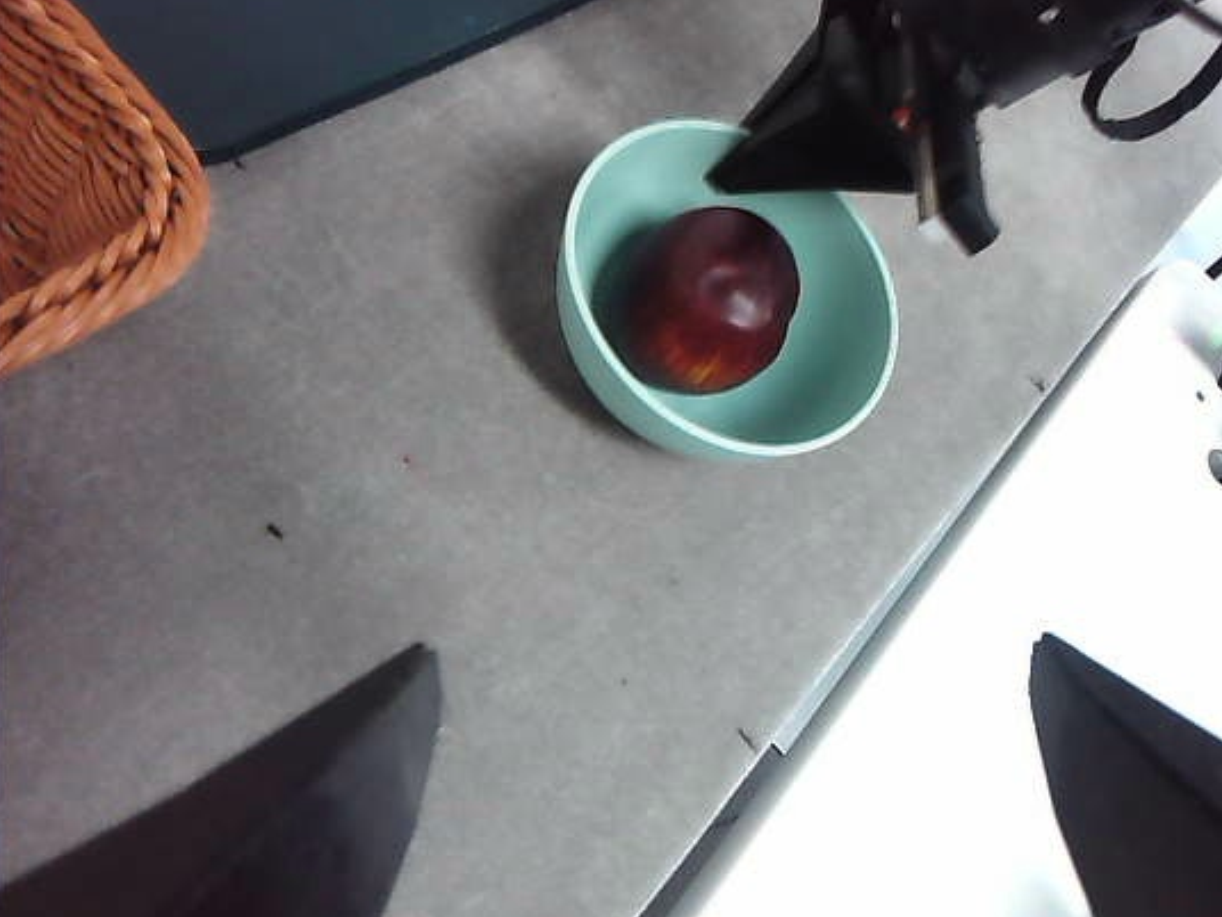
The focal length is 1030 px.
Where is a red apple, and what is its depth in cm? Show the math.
Pixel: (712, 286)
Edge pixels: (684, 390), (733, 208)
Size in the image = √((733 - 684)² + (390 - 208)²) = 188 px
Physical size ≈ 6.3 cm
Depth = focal length · physical size / size in the image = 1030 · 6.3 / 188 = 34.5 cm
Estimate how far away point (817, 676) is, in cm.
36.1
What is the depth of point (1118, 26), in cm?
29.3
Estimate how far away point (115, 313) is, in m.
0.243
